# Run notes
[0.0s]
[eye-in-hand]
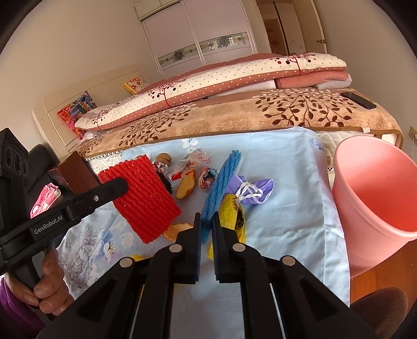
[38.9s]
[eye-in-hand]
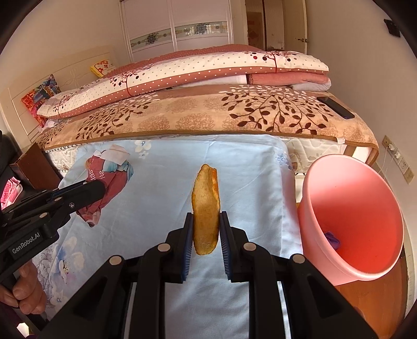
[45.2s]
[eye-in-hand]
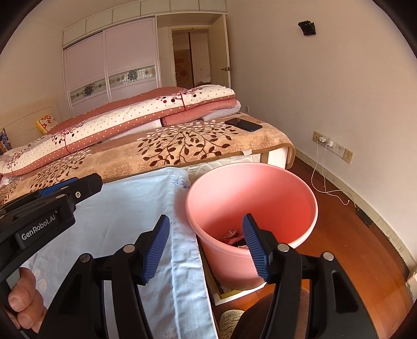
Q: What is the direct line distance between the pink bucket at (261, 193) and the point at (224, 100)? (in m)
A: 0.514
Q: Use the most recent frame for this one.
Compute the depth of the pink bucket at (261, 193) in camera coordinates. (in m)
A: 0.355
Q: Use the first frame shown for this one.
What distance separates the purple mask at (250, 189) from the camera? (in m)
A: 0.212
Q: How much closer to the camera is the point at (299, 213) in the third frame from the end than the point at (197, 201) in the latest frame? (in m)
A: 0.112
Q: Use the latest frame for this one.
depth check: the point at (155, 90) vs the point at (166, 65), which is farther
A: point at (166, 65)
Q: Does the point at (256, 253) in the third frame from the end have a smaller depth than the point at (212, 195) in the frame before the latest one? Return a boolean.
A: True
